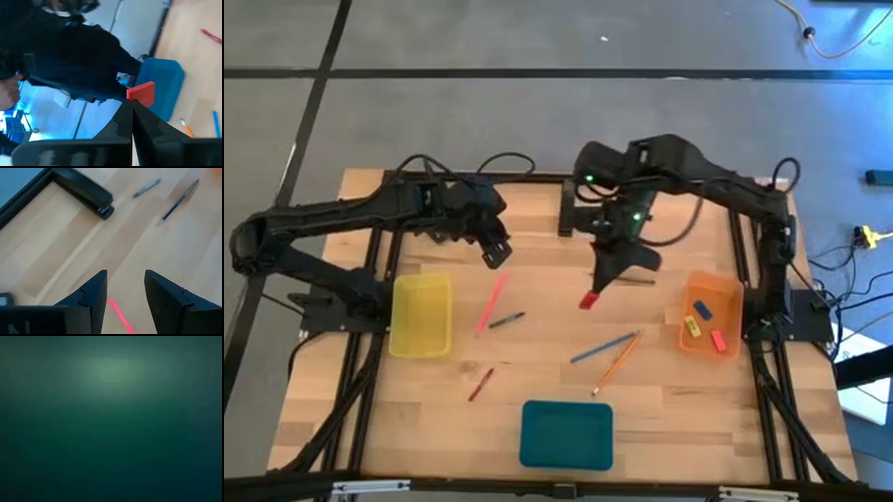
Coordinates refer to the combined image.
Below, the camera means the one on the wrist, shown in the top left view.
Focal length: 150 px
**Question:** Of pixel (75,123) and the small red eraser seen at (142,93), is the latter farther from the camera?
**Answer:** no

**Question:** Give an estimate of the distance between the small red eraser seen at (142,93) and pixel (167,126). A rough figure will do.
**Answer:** 2 inches

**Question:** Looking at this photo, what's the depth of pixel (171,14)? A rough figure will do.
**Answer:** 23 inches

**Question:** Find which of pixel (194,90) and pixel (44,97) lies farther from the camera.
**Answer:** pixel (44,97)

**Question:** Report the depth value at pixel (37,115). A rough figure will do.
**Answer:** 118 inches

